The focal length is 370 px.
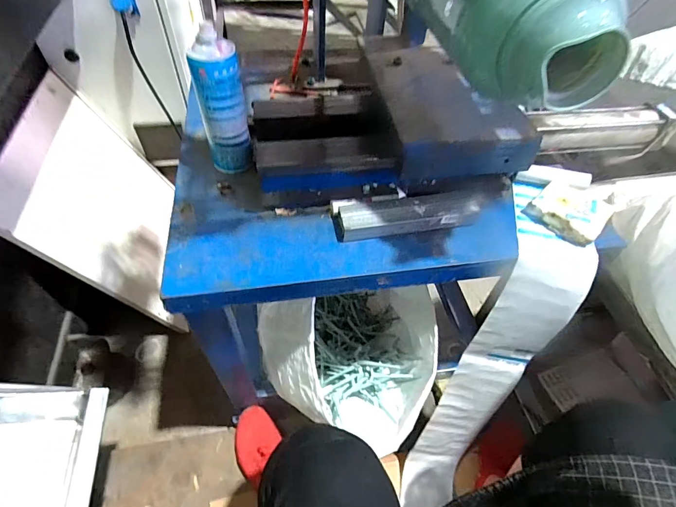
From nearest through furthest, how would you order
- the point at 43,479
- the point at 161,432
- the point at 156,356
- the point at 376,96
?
the point at 376,96, the point at 43,479, the point at 161,432, the point at 156,356

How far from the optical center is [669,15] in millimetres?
1207

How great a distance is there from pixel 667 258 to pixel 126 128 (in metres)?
1.394

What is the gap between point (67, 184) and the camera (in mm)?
936

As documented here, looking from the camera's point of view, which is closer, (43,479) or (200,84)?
(200,84)

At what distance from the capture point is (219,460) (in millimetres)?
819

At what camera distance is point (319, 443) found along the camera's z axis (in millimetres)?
408

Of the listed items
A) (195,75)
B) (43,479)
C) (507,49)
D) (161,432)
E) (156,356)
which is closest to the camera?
(507,49)

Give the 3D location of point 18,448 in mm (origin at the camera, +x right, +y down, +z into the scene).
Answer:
(-611, 374, 717)

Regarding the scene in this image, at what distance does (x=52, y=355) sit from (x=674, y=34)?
5.685 ft

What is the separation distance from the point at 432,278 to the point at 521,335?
19.3 cm

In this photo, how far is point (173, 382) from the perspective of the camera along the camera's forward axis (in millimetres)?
1044

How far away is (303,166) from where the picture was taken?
1.845 ft

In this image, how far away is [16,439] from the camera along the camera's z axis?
718 mm

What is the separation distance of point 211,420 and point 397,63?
977 mm

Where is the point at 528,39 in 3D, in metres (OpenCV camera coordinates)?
(0.162, -0.182, 0.319)

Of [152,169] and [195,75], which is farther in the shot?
[152,169]

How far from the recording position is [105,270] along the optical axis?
94.7cm

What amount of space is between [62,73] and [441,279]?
3.910 ft

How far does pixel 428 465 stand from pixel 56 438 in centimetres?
76.8

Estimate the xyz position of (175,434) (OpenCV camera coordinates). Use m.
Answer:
(-0.430, 0.478, 0.991)

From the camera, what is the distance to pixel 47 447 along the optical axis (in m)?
0.751

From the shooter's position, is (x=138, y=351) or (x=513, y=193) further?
(x=138, y=351)
